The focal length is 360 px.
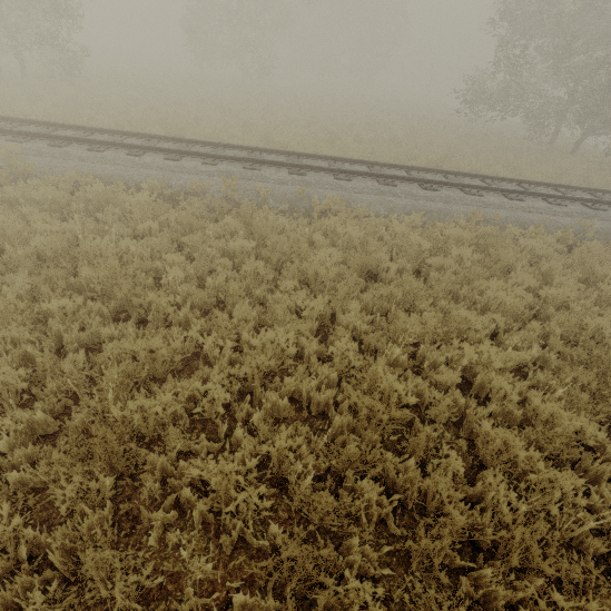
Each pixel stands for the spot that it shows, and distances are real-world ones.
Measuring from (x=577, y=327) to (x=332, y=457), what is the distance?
17.8 ft

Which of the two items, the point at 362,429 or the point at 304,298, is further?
the point at 304,298

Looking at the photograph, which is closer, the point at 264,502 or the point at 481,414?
the point at 264,502

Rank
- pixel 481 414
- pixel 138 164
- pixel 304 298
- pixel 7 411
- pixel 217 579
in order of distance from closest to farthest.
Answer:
pixel 217 579
pixel 7 411
pixel 481 414
pixel 304 298
pixel 138 164

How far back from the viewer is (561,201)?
12.1 meters

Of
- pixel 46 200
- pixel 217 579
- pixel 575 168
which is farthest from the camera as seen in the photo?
pixel 575 168

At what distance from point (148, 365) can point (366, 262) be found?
4440mm

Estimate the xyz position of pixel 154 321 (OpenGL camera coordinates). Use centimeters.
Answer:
(-234, -25, -537)

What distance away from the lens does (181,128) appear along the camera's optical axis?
14749 mm

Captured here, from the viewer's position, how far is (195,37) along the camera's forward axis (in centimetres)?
2992

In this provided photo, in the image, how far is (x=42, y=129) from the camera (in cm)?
1116

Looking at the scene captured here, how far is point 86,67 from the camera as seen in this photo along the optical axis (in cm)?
3013

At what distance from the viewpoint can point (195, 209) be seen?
8.62m

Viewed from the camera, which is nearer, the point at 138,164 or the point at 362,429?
the point at 362,429

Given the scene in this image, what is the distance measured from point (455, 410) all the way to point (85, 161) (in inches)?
429

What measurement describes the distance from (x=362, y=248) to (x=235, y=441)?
492cm

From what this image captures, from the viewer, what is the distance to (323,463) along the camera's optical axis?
3649 mm

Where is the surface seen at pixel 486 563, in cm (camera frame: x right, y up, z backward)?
(170, -242, -329)

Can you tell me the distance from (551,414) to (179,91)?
2849 centimetres

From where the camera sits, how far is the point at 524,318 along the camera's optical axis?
657 centimetres

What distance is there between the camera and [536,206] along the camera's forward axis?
38.0ft

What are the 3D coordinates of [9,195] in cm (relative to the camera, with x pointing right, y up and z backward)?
(-660, 245, -777)
